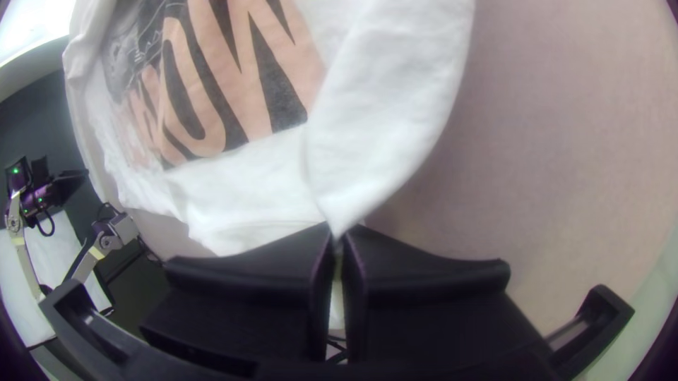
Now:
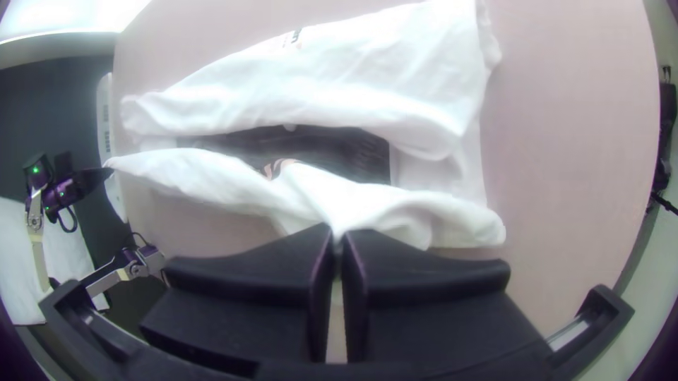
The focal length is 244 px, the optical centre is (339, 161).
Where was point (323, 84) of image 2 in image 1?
out of view
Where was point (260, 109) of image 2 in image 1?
out of view
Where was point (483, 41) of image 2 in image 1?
out of view
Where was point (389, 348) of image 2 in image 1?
on the gripper
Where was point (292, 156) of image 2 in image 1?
out of view
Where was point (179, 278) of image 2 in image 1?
on the gripper
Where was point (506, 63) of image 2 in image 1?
out of view
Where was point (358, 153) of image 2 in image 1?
out of view
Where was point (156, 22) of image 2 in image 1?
out of view
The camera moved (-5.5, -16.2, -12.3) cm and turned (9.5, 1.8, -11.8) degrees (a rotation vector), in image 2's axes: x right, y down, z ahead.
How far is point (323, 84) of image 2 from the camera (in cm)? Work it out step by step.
In image 1: out of view, so can't triangulate
Depth ≈ 17.4 cm
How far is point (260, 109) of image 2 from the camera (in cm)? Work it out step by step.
In image 1: out of view, so can't triangulate
Depth ≈ 20.0 cm
